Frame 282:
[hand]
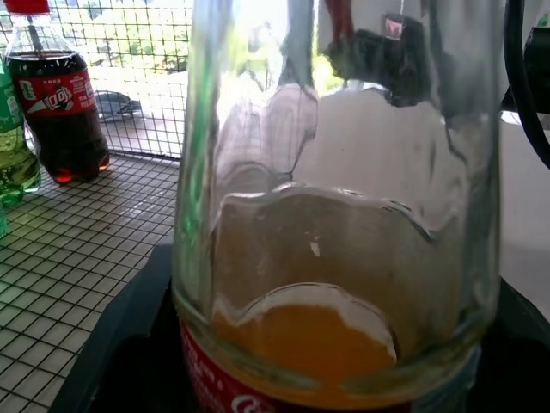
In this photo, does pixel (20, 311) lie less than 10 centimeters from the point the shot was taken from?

No.

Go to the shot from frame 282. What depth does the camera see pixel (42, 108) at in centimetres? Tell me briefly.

The distance from the camera to pixel (42, 108) is 28 centimeters.

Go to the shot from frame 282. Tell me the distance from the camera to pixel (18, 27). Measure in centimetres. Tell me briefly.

The z-distance from the camera to pixel (18, 27) is 27 centimeters.

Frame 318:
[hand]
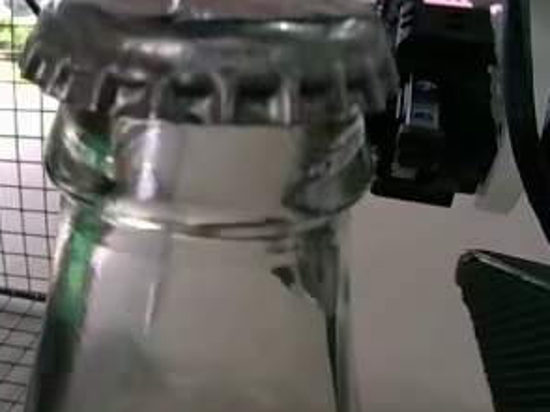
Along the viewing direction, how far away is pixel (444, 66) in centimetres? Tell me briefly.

The z-distance from the camera to pixel (444, 66) is 23 centimeters.

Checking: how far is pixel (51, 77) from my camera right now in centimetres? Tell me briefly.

Pixel (51, 77) is at a depth of 8 centimeters.

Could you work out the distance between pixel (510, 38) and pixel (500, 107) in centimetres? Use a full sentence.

The vector from pixel (510, 38) to pixel (500, 107) has a length of 4 centimeters.

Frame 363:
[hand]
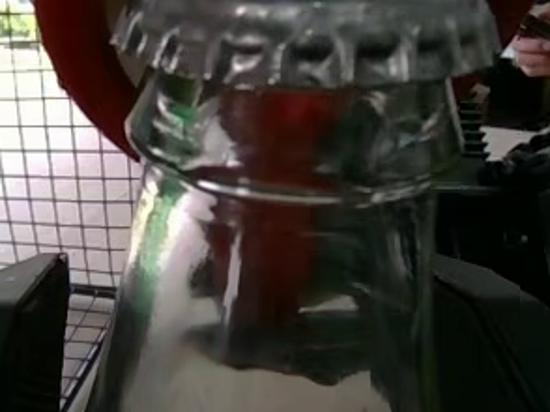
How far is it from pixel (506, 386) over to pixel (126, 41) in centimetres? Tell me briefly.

The Euclidean distance from pixel (506, 386) to pixel (126, 41) measures 5 centimeters.

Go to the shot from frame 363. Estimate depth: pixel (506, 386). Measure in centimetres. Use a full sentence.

From where the picture was taken, pixel (506, 386) is about 7 centimeters away.

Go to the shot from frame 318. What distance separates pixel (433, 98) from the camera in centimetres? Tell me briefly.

Measured from the camera, pixel (433, 98) is 23 centimeters away.

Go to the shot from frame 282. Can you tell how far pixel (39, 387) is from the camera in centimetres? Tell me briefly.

Pixel (39, 387) lies at roughly 16 centimeters from the camera.

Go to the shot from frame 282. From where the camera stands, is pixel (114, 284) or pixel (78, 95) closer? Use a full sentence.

Comparing pixel (114, 284) with pixel (78, 95), the nearer to the camera is pixel (114, 284).

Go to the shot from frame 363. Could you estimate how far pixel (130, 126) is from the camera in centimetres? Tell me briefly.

Pixel (130, 126) lies at roughly 8 centimeters from the camera.

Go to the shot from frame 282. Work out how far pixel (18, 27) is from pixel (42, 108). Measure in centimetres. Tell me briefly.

Pixel (18, 27) and pixel (42, 108) sit about 6 centimeters from each other.

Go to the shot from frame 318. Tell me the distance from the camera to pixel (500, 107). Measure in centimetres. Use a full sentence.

The estimated depth of pixel (500, 107) from the camera is 23 centimeters.

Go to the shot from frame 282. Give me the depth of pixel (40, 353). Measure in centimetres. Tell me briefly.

In camera coordinates, pixel (40, 353) has a depth of 18 centimeters.

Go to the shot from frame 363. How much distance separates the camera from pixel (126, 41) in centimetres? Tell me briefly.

The camera depth at pixel (126, 41) is 7 centimeters.

